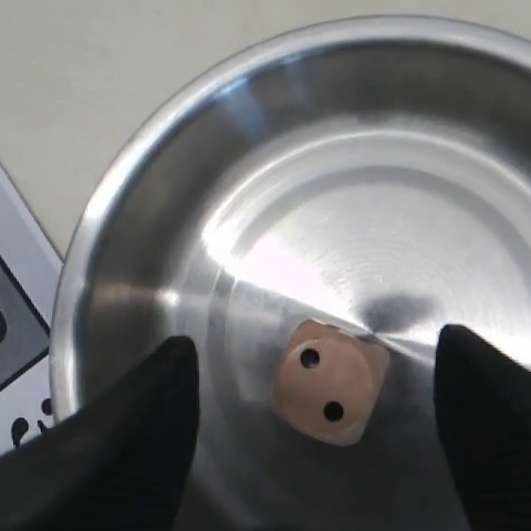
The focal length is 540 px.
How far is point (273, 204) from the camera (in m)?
0.19
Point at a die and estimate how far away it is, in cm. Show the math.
Pixel: (329, 382)
Edges: (307, 435), (346, 334)
Size in pixels = sqrt((346 - 307)**2 + (435 - 334)**2) = 108 px
True size ~ 2.9 cm
Distance from the camera = focal length * true size / size in pixels = 540 * 2.9 / 108 = 14.5 cm
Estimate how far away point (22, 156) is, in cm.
20.6
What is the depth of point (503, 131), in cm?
17.1
